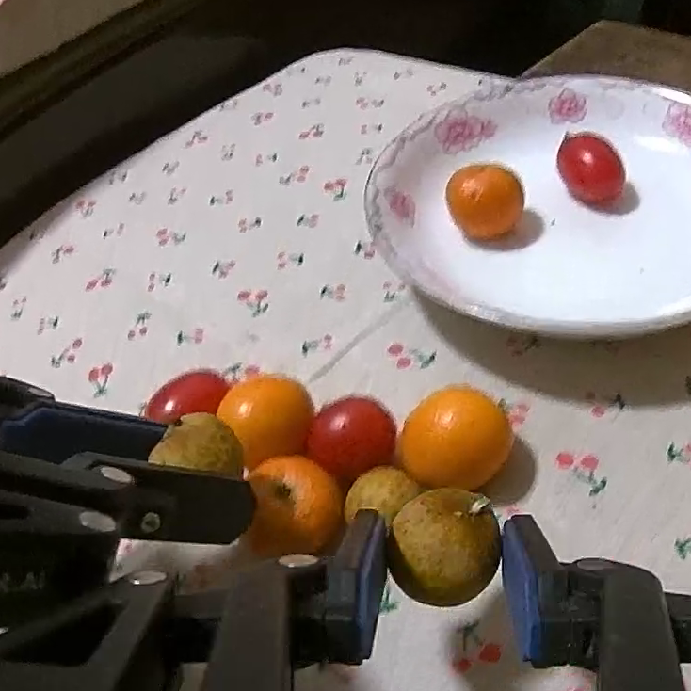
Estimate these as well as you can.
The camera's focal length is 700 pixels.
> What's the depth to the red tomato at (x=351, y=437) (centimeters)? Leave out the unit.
22.2
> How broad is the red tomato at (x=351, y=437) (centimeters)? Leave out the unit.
2.8
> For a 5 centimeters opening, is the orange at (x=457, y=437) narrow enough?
Yes.
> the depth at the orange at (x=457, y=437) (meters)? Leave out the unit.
0.210
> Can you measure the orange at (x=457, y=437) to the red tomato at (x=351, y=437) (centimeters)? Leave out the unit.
3.5
